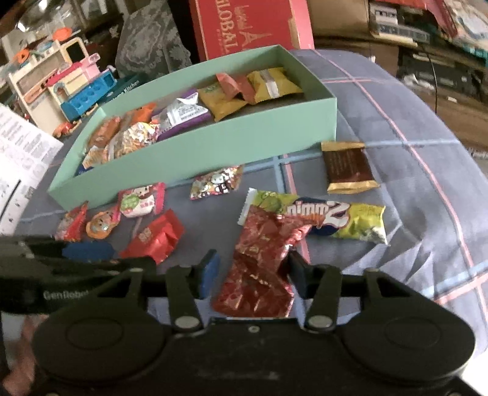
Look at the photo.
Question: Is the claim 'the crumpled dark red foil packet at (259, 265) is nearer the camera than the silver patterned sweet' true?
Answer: yes

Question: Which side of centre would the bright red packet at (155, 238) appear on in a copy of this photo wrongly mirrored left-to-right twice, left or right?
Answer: left

